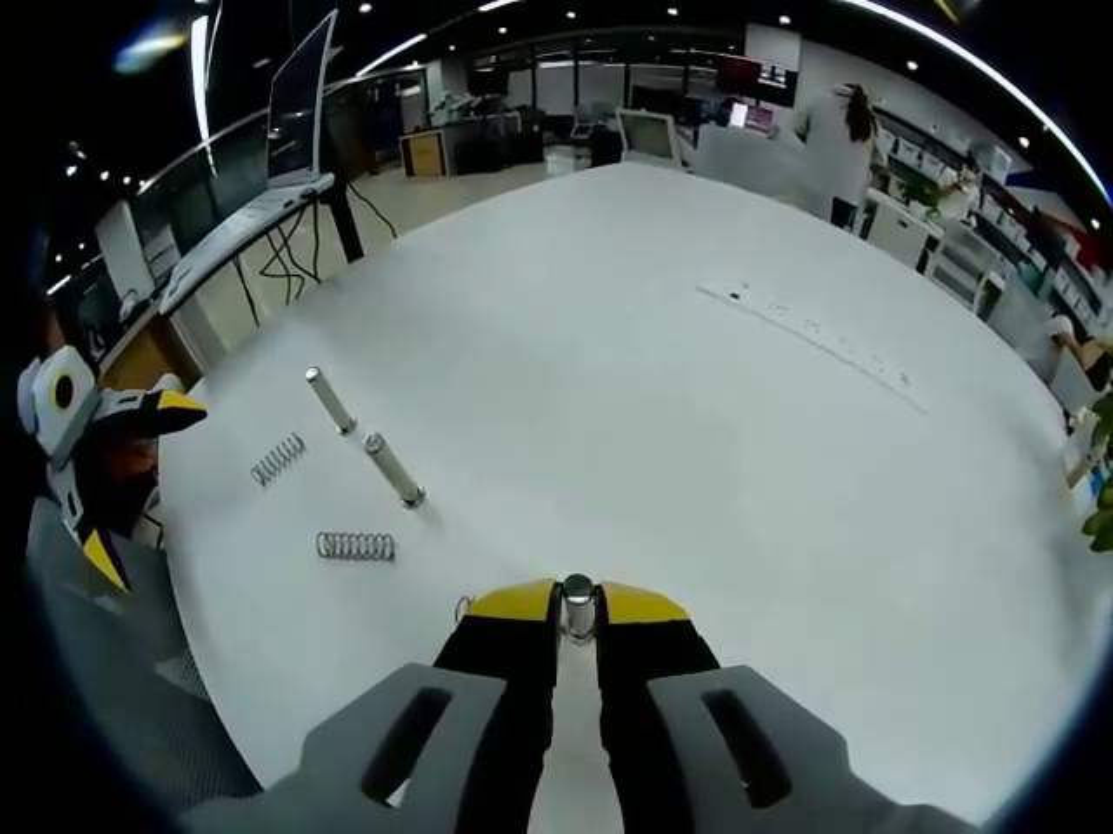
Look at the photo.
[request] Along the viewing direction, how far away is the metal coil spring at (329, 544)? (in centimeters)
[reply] 18.5 centimetres
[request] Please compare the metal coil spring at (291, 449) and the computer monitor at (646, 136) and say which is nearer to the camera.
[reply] the metal coil spring
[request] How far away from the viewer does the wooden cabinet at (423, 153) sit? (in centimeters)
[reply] 372.6 centimetres
